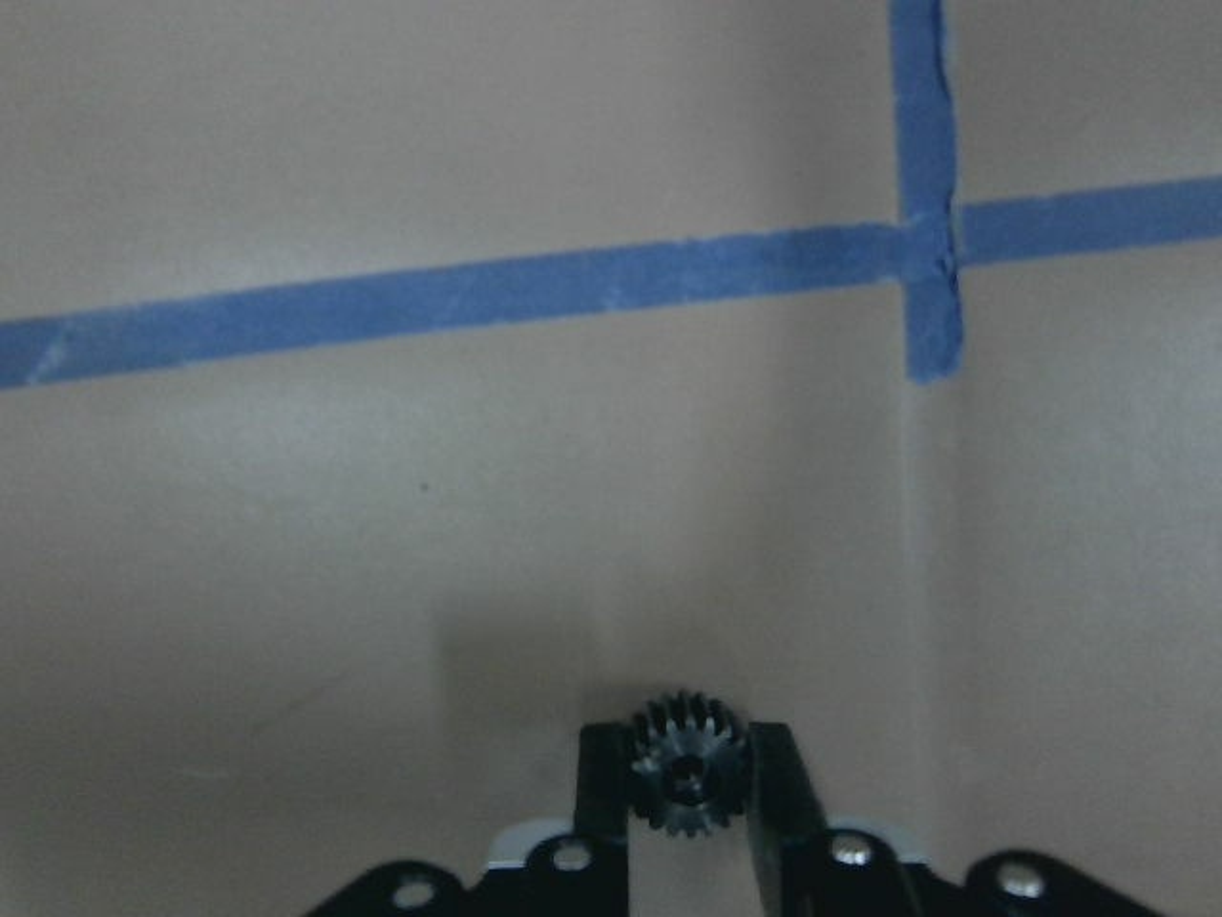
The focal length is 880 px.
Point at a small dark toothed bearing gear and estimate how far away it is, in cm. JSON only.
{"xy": [690, 765], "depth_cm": 14.9}
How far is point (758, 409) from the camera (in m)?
0.148
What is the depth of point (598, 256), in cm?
14.1
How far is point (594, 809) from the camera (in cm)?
12.8
